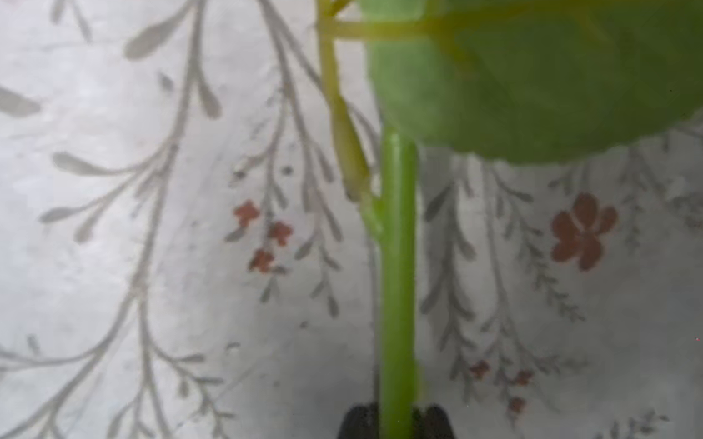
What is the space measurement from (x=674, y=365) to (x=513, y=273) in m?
0.049

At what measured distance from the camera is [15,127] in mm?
83

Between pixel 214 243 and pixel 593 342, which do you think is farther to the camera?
pixel 593 342

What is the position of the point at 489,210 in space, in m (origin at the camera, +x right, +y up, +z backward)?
(0.025, 0.002, -0.100)

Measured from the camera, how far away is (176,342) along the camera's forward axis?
102 mm

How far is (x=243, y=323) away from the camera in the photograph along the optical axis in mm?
103

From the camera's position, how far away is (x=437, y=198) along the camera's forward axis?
9.7cm

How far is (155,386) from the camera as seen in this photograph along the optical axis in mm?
106

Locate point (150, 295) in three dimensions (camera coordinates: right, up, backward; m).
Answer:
(-0.032, -0.011, -0.098)

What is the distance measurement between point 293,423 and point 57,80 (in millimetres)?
70

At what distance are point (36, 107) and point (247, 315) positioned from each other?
0.147 ft

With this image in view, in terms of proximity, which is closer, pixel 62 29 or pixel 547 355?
pixel 62 29

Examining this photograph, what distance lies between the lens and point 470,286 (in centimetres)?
10.7

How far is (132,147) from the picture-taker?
0.283ft

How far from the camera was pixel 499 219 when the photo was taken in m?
0.101

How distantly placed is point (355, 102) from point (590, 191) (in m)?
0.047

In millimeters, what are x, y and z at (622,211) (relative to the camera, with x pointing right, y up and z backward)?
(52, 2, -104)

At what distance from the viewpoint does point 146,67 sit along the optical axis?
0.266 ft

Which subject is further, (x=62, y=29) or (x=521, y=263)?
(x=521, y=263)

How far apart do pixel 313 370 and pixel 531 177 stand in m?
0.051
